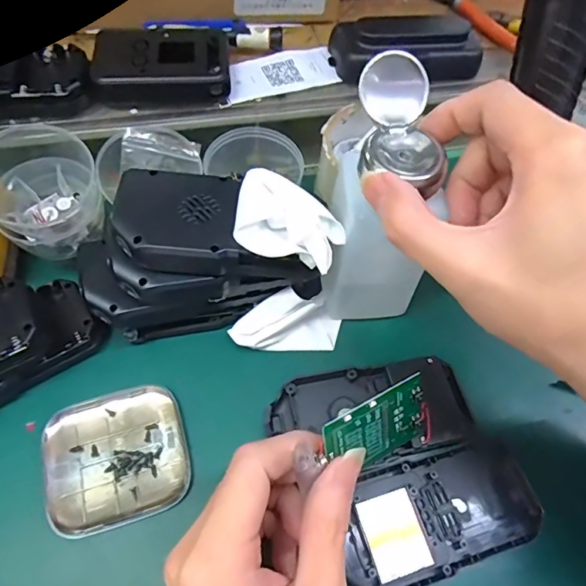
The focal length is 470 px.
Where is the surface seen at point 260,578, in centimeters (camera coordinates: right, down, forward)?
(-1.2, 10.7, 17.5)

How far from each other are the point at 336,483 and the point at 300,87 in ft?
0.860

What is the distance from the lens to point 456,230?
0.185m

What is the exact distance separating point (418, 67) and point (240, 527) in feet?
0.714

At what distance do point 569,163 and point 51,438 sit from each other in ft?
0.913

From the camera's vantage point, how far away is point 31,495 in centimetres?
24.8

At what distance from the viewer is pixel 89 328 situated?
280 millimetres

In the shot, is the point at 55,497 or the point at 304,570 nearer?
the point at 304,570

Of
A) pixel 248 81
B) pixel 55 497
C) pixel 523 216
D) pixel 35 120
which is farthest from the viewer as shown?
pixel 248 81

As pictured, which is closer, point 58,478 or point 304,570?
point 304,570

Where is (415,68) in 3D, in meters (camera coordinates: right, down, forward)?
(0.059, -0.108, 0.224)

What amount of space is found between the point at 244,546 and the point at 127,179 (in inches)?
7.72

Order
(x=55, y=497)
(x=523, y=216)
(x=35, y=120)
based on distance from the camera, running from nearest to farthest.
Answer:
(x=523, y=216), (x=55, y=497), (x=35, y=120)

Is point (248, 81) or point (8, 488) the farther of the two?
point (248, 81)

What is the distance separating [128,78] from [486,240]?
243mm

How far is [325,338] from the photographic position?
30.0 cm

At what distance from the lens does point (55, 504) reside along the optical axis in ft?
0.791

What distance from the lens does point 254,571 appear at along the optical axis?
174 millimetres

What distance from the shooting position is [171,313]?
0.276 meters

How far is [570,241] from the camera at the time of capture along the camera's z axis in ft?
0.565

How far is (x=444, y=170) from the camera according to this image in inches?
8.65

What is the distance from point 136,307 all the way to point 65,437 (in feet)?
0.267

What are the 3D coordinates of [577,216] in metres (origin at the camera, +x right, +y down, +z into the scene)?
(0.104, -0.028, 0.171)
